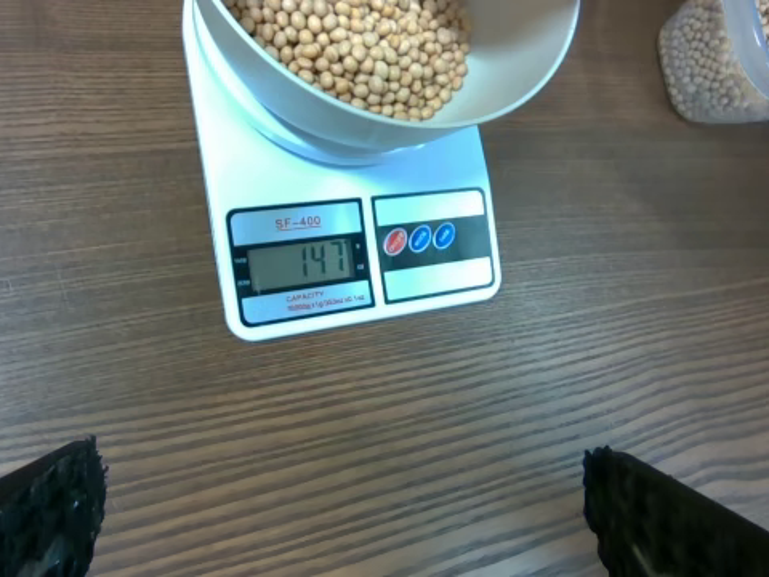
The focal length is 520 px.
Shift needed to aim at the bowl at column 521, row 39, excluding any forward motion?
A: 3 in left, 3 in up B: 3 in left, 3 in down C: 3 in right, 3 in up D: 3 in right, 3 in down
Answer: C
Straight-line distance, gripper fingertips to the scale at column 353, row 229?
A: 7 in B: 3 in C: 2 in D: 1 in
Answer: A
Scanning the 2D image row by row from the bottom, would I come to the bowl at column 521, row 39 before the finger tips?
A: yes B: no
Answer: B
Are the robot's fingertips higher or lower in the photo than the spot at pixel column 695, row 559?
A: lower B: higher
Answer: B
